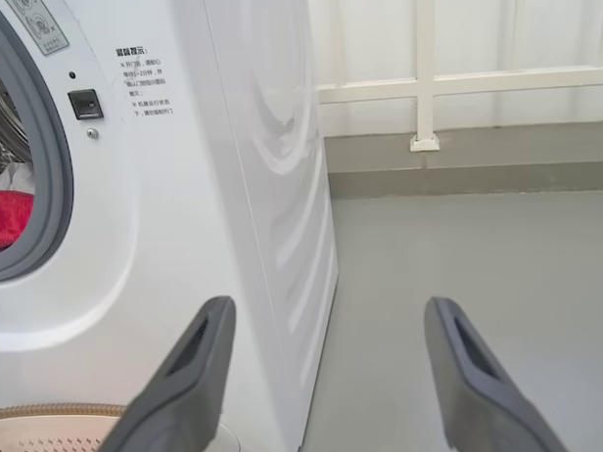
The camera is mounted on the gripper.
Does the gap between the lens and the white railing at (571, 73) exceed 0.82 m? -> Yes.
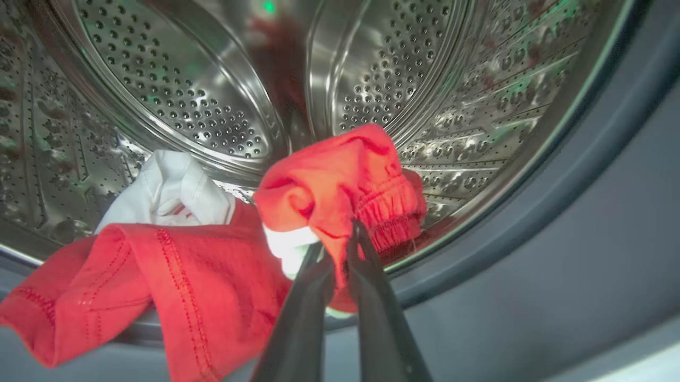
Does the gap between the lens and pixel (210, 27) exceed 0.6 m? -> No.
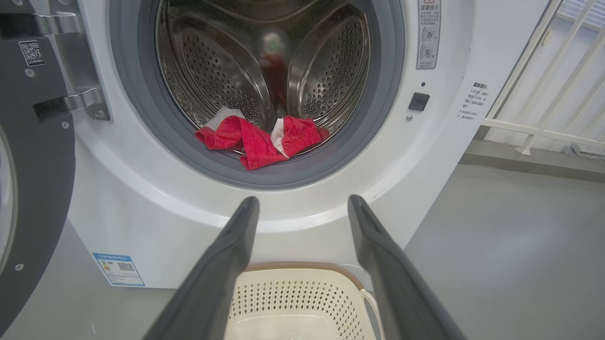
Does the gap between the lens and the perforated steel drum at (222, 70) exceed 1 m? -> No.
